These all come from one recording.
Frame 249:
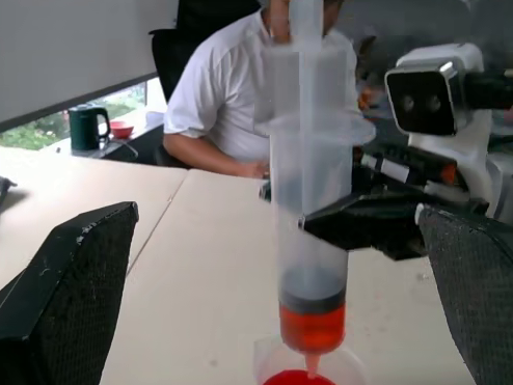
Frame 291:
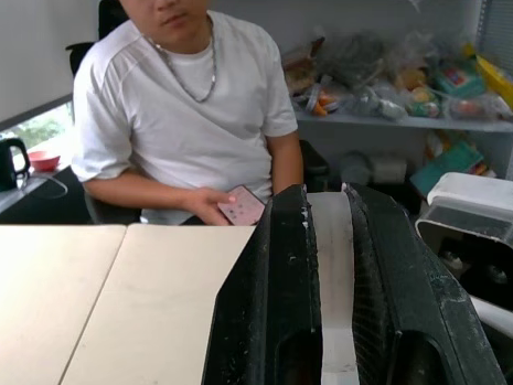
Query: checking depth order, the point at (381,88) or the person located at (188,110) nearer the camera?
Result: the person located at (188,110)
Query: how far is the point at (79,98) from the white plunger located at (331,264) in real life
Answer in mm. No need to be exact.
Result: about 862 millimeters
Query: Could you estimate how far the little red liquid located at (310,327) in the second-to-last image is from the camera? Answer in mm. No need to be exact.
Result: about 226 millimeters
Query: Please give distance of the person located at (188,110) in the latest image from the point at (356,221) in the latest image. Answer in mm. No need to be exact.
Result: about 835 millimeters
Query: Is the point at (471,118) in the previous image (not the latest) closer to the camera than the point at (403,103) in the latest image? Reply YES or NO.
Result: YES
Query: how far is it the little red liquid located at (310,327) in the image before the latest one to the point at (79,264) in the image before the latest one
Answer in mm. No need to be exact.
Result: about 178 millimeters
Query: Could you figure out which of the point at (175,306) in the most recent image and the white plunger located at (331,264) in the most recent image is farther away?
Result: the point at (175,306) in the most recent image
